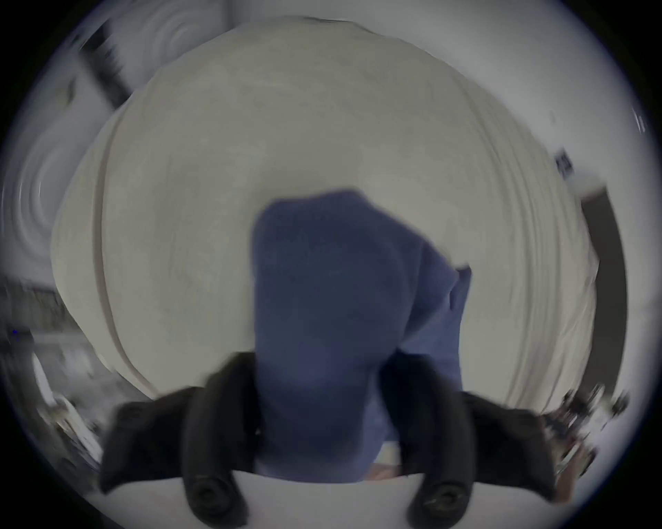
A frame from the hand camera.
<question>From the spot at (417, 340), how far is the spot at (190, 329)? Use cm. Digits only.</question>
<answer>22.7</answer>
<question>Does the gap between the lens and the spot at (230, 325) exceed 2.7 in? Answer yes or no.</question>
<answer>Yes</answer>
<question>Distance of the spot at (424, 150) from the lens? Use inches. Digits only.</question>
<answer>8.7</answer>
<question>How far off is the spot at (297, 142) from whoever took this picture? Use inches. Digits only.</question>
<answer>7.5</answer>
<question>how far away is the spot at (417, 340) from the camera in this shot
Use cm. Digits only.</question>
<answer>18.2</answer>
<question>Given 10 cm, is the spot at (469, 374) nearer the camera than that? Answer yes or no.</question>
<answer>No</answer>
